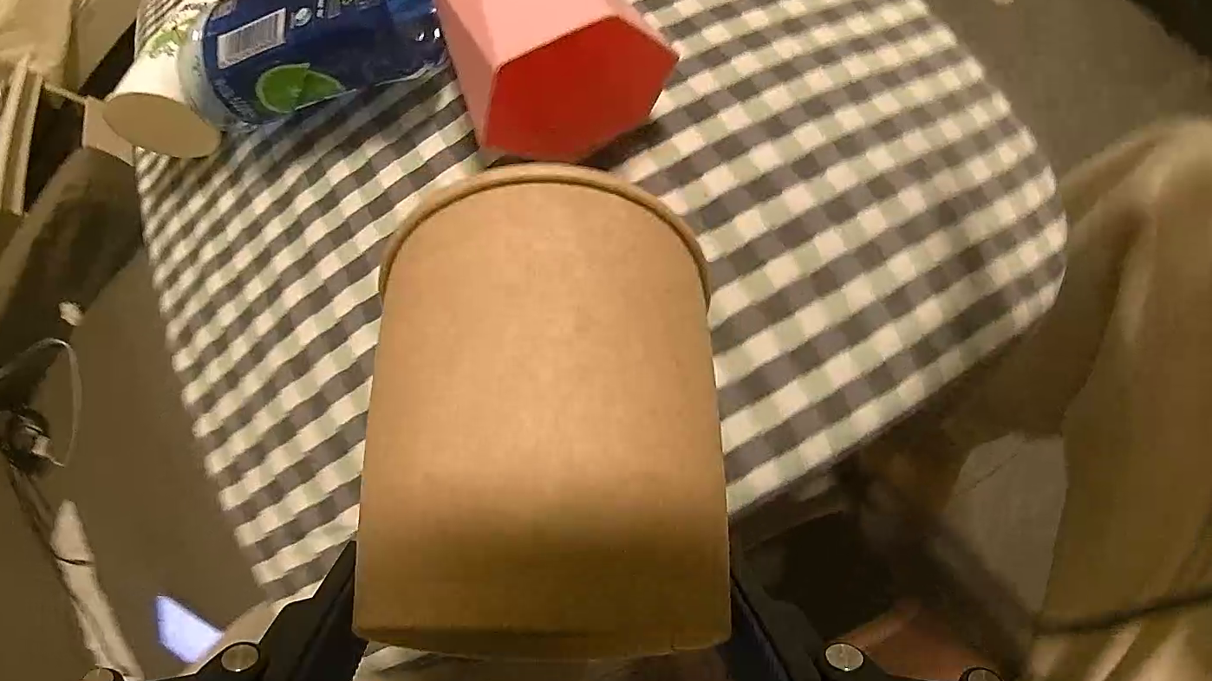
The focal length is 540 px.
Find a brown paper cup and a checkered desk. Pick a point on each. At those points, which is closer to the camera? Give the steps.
Brown paper cup: at (544, 418), depth ≈ 8.2 cm
Checkered desk: at (864, 184), depth ≈ 15.0 cm
Depths: 8.2 < 15.0
Closer: brown paper cup
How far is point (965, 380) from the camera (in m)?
0.14
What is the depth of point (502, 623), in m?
0.07
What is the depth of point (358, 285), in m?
0.20
